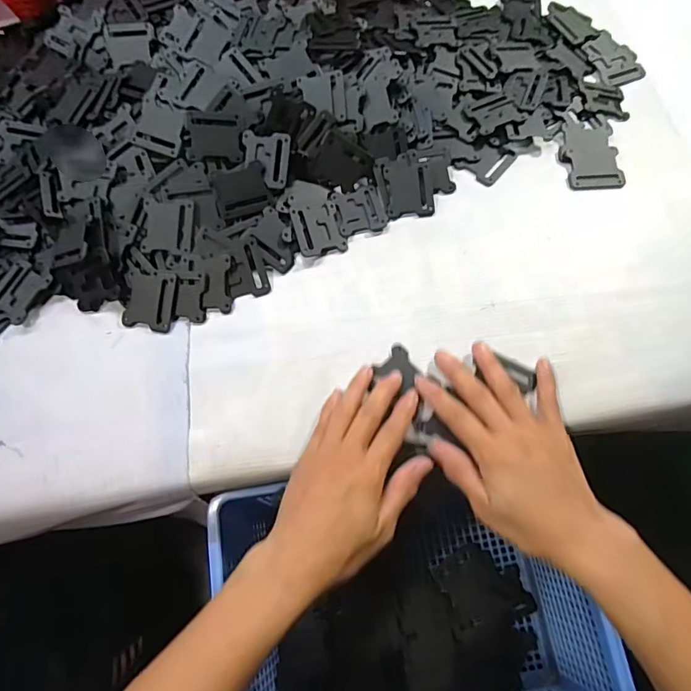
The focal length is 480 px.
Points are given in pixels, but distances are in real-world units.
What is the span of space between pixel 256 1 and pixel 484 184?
0.309 meters

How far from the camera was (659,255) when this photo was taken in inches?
16.26

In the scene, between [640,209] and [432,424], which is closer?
[432,424]

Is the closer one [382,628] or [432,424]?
[432,424]

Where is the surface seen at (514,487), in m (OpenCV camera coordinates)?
(0.110, 0.092, 0.317)

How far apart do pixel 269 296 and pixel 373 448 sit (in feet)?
0.550

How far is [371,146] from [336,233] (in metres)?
0.094

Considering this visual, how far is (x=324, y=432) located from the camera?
1.154 ft

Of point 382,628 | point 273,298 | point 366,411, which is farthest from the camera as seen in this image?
point 382,628

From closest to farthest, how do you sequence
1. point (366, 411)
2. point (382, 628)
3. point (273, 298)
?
point (366, 411) < point (273, 298) < point (382, 628)

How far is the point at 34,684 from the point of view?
0.605 m

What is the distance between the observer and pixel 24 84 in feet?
1.564

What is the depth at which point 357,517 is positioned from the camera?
1.018ft

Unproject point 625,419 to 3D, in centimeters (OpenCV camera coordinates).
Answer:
(21.5, 5.7, 37.1)

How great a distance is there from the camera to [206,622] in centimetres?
29.9

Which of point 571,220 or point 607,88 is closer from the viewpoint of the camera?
point 571,220

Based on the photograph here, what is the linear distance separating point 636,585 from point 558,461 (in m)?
0.079

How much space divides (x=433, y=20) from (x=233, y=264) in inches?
14.04

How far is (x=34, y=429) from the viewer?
38.3 cm

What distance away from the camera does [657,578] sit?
0.295 meters

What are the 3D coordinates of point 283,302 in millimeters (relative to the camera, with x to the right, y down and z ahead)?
(-54, -38, 419)

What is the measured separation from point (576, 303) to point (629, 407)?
3.66 inches

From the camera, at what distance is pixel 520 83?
475mm
